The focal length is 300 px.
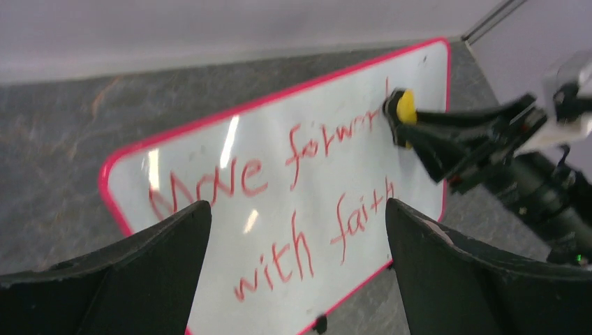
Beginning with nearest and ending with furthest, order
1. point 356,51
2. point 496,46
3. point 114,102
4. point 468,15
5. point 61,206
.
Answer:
point 61,206 < point 114,102 < point 356,51 < point 468,15 < point 496,46

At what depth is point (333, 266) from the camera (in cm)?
38.3

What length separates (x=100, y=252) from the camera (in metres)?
0.086

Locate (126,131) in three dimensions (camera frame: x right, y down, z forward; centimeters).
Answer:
(-24.3, -5.1, 41.7)

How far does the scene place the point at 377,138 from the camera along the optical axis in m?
0.351

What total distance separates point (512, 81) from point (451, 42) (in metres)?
0.175

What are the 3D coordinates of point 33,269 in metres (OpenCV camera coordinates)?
(-0.302, 0.113, 0.337)

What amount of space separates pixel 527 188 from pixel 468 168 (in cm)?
4.9

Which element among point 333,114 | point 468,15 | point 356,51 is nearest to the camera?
point 333,114

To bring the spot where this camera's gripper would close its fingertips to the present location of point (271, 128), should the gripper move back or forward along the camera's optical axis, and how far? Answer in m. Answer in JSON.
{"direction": "forward", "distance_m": 0.120}

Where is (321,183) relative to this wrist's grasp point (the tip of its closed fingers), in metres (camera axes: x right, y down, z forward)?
(0.024, -0.003, 0.173)

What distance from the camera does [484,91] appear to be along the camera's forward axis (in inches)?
28.33

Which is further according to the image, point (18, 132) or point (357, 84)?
point (18, 132)

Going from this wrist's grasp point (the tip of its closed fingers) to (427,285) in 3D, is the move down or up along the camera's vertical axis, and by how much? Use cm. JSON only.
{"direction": "down", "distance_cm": 2.0}

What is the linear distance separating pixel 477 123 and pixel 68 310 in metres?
0.337

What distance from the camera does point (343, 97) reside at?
0.305 meters

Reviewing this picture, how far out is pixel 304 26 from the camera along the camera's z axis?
21.00 inches

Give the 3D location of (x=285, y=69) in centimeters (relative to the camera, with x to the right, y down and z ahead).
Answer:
(-2.7, -17.7, 54.0)

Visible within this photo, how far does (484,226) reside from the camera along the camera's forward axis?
0.584m

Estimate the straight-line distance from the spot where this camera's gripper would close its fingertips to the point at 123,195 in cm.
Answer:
14.2

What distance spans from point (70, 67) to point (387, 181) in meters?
0.465

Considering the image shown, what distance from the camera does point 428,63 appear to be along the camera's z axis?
36.5cm

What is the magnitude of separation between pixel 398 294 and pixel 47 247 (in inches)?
18.95

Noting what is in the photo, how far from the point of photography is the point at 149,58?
46.2 centimetres

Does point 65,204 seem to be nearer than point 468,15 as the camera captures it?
Yes

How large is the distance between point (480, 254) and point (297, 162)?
0.734 ft
